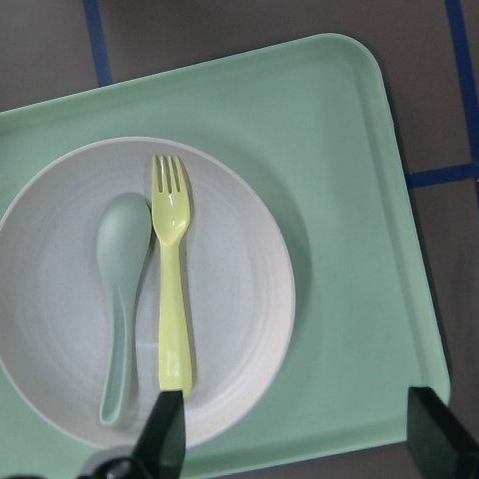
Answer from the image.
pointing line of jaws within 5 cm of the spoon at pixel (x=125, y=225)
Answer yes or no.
No.
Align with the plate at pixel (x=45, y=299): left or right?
left
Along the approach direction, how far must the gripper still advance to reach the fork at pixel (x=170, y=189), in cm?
15.2
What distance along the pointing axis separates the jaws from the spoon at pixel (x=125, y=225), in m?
0.147
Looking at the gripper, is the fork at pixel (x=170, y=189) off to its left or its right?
left
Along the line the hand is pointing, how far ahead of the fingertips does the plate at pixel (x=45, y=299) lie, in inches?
6.0
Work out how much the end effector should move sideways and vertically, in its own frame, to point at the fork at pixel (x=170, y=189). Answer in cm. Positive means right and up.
(-7.2, 7.6)
